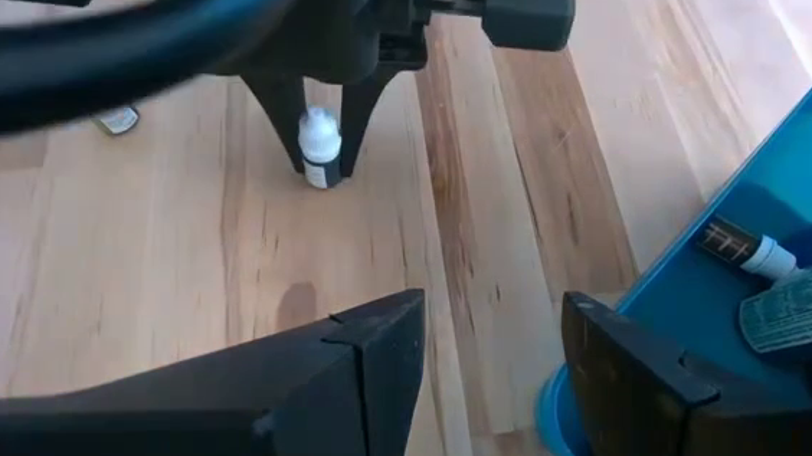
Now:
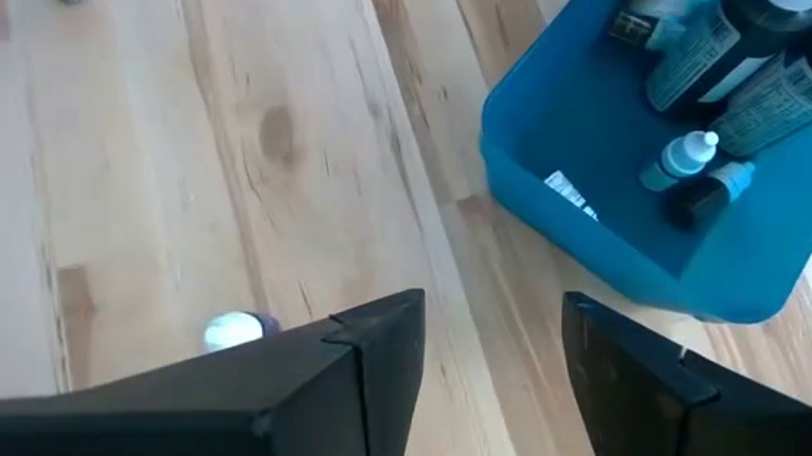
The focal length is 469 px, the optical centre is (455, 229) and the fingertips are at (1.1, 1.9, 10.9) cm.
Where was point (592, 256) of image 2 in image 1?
out of view
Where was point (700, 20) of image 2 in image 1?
out of view
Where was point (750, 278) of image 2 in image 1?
out of view
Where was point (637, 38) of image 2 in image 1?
[733, 256]
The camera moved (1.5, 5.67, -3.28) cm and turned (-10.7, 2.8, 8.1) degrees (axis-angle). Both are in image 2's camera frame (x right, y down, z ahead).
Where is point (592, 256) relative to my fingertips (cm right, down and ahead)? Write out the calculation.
Same point in image 1: out of view, so can't triangulate
Estimated depth ≈ 19.6 cm
Right of the camera = (x - centre x) × depth / focal length = (592 - 455) × 19.6 / 469 = 5.7 cm
Down from the camera = (y - centre y) × depth / focal length = (256 - 229) × 19.6 / 469 = 1.1 cm
Offset = (right, down, depth) - fingertips = (5.7, 1.1, 19.6) - (1.1, 1.9, 10.9) = (4.6, -0.8, 8.7) cm
Between the fingers? no
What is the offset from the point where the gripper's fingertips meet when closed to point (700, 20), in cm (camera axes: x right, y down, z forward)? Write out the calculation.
Same point in image 1: out of view, so can't triangulate
Estimated depth ≈ 19.2 cm
Right of the camera = (x - centre x) × depth / focal length = (700 - 455) × 19.2 / 469 = 10.0 cm
Down from the camera = (y - centre y) × depth / focal length = (20 - 229) × 19.2 / 469 = -8.6 cm
Offset = (right, down, depth) - fingertips = (10.0, -8.6, 19.2) - (1.1, 1.9, 10.9) = (8.9, -10.5, 8.3) cm
Between the fingers? no
